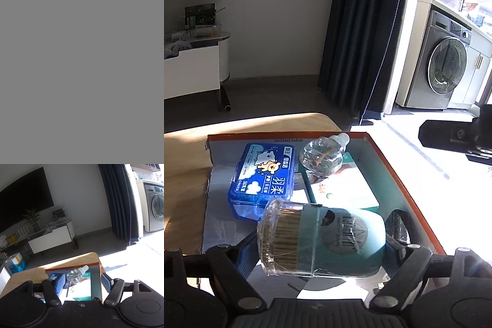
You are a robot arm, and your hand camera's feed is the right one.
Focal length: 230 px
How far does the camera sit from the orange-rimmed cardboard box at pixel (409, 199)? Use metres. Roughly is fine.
0.24 metres
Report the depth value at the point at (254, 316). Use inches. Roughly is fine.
2 inches
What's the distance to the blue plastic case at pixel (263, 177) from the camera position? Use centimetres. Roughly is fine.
20 centimetres
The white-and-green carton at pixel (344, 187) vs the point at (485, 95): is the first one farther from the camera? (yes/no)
No
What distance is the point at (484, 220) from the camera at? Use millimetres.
860 millimetres
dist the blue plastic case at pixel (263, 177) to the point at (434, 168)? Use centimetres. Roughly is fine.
106 centimetres
